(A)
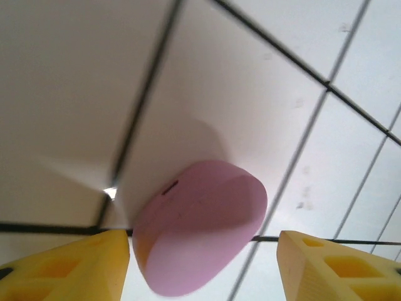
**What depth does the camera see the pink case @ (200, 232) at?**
~88 mm.

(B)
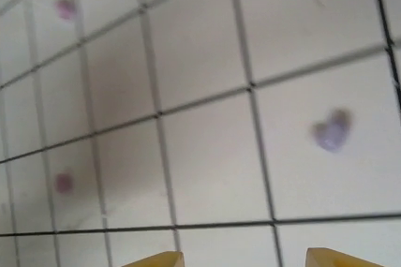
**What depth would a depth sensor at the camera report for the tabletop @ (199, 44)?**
~302 mm.

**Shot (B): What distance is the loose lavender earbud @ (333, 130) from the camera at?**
~240 mm.

